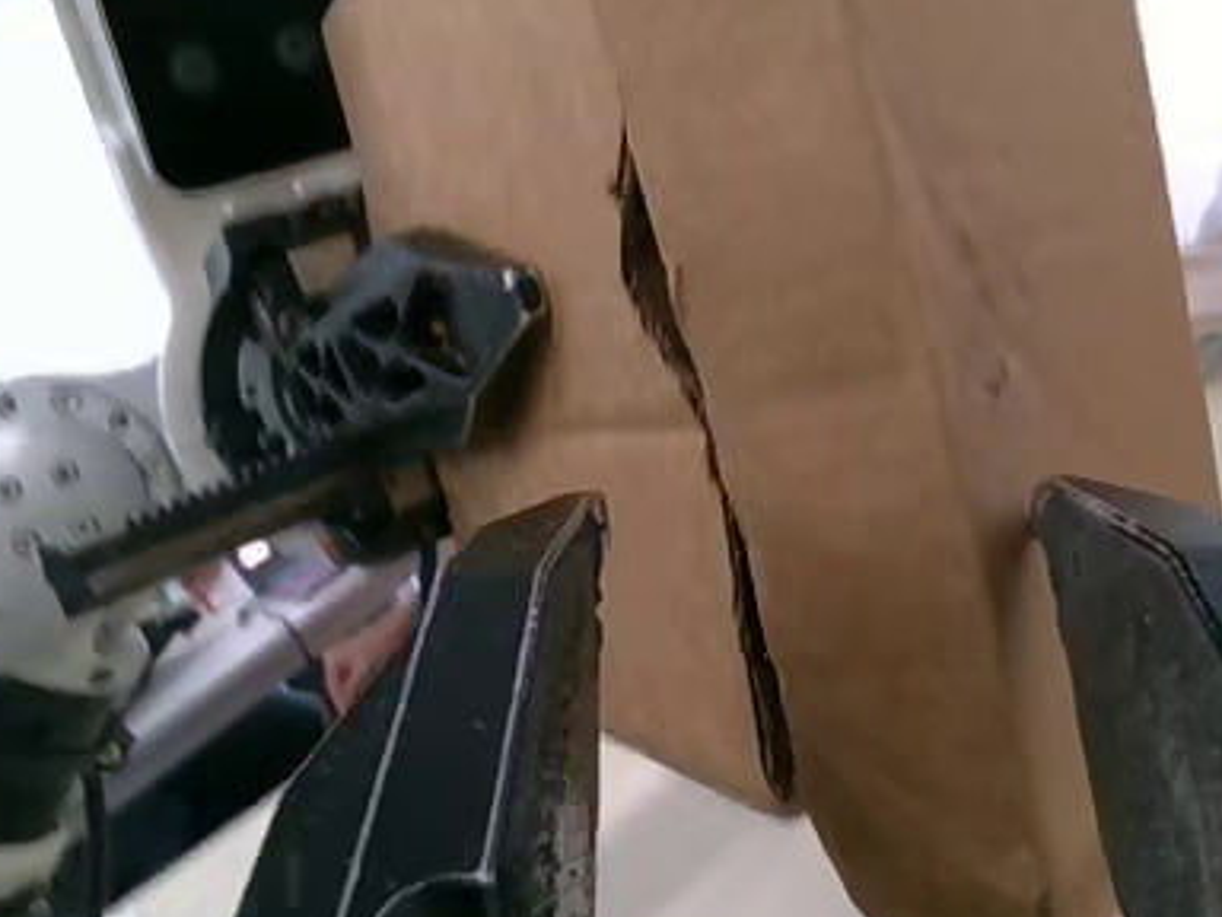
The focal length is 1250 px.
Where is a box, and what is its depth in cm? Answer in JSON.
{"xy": [739, 30], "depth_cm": 9.5}
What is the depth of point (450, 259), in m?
0.150
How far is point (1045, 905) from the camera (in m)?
0.095
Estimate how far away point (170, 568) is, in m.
0.172
